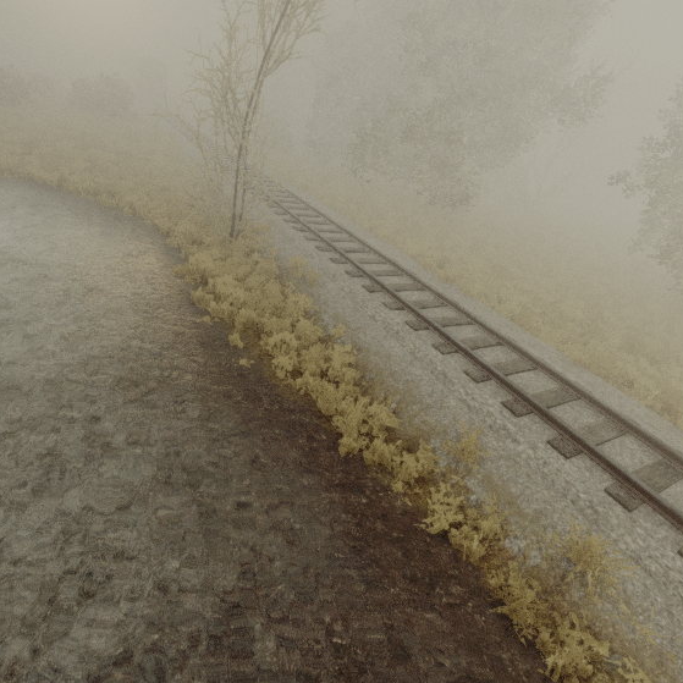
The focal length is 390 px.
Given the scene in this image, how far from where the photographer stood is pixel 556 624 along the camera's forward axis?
486cm

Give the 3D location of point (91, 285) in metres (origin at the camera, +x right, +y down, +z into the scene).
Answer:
(-6.14, -1.39, 9.31)

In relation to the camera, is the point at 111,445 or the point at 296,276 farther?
the point at 296,276

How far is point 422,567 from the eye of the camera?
5.24 meters

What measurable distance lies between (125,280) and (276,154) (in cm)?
2660

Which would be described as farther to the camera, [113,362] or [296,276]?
[296,276]

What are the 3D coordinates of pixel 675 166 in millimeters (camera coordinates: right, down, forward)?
(13864, -7322, 16414)

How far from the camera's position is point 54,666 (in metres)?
3.68

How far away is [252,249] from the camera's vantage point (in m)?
12.7

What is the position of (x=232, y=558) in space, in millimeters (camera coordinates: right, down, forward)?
(-1319, 2606, 4808)

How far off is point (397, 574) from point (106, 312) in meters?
7.71

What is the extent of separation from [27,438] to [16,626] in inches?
101

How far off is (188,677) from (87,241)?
11.5 m

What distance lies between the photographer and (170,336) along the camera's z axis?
27.0ft

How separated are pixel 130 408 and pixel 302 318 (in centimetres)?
411

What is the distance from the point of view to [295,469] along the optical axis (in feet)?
19.9

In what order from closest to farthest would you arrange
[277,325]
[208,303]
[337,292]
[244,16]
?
1. [277,325]
2. [208,303]
3. [337,292]
4. [244,16]

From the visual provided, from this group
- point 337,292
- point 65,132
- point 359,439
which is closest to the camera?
point 359,439

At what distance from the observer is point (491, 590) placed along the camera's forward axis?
5180 mm

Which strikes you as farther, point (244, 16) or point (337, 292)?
point (244, 16)

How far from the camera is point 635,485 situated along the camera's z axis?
6168 millimetres

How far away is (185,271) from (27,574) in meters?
7.75

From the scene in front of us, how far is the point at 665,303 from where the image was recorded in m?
17.2
